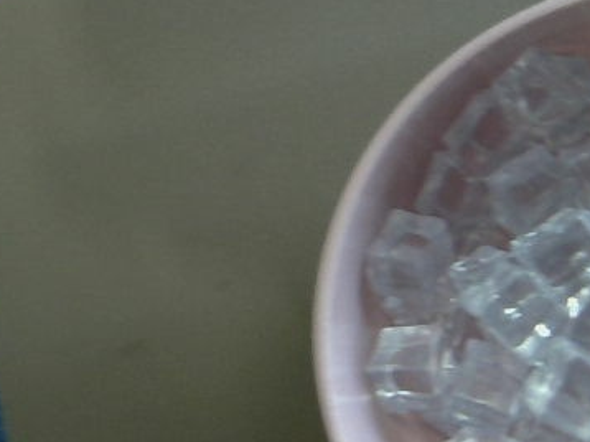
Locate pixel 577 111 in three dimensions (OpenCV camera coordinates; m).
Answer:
(0.088, -0.035, 0.248)

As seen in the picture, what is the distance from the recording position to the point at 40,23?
324mm

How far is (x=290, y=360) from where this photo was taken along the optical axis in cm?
32.1

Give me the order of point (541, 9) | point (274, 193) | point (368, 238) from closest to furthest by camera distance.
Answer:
1. point (541, 9)
2. point (368, 238)
3. point (274, 193)

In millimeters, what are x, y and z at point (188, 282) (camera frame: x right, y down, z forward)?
(-45, 26, 323)

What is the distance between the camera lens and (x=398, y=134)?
21.9 cm

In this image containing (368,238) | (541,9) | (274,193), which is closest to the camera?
(541,9)

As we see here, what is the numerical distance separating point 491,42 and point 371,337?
10.9 cm

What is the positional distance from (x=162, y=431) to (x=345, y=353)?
4.79 inches

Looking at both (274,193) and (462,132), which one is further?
(274,193)

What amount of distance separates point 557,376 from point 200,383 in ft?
0.470

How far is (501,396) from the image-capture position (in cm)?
25.5

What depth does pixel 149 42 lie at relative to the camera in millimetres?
321

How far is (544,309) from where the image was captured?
9.76 inches

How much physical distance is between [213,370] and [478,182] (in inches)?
5.37

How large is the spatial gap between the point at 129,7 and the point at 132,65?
0.083 ft

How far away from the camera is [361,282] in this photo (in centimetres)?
26.5

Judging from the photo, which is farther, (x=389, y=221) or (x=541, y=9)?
(x=389, y=221)

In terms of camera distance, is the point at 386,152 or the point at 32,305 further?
the point at 32,305

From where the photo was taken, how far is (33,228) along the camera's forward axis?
32.8 cm

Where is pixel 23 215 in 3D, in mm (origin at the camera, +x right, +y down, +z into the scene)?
(-120, -2, 328)

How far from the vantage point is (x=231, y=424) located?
0.324 meters

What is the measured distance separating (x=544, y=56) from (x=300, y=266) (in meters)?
0.128
